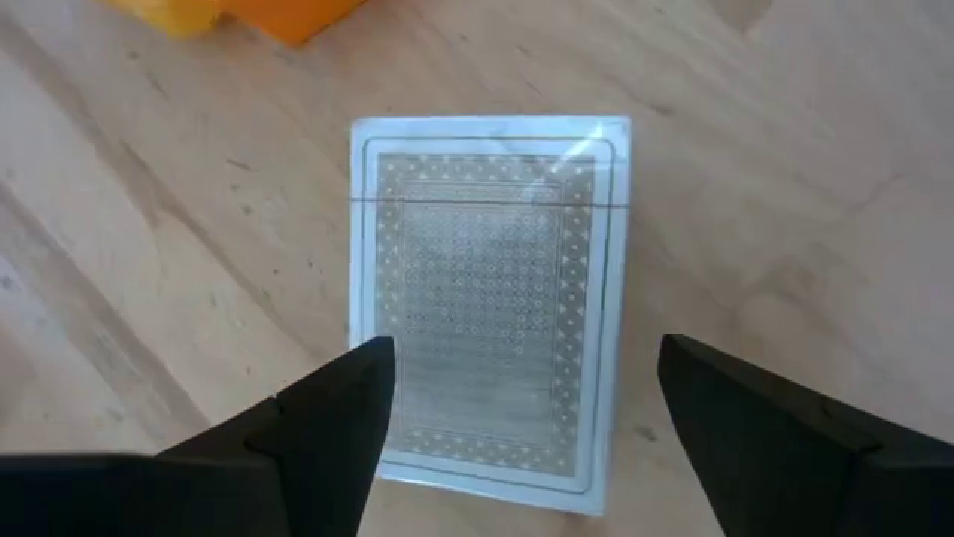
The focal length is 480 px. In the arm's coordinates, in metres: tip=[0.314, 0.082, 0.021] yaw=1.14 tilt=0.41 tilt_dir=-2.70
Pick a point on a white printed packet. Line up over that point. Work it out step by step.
White printed packet: at (489, 305)
Spot straight below the gripper: (529, 348)
Offset right in the image ≈ -0.010 m
Offset up in the image ≈ 0.010 m
Image right, in the arm's axes = (cos(yaw), sin(yaw)) = (cos(1.14), sin(1.14)) = (0.418, 0.909)
Image up, in the arm's axes = (-sin(yaw), cos(yaw)) = (-0.909, 0.418)
Move = offset right × image right + offset up × image up = -0.010 × (0.418, 0.909) + 0.010 × (-0.909, 0.418) = (-0.013, -0.005) m
New position = tip + move = (0.314, 0.082) + (-0.013, -0.005) = (0.301, 0.077) m
Length of the move = √((-0.013)² + (-0.005)²) = 0.014 m
Lined up before the move (within 0.02 m)? 0.014 < 0.02, so yes
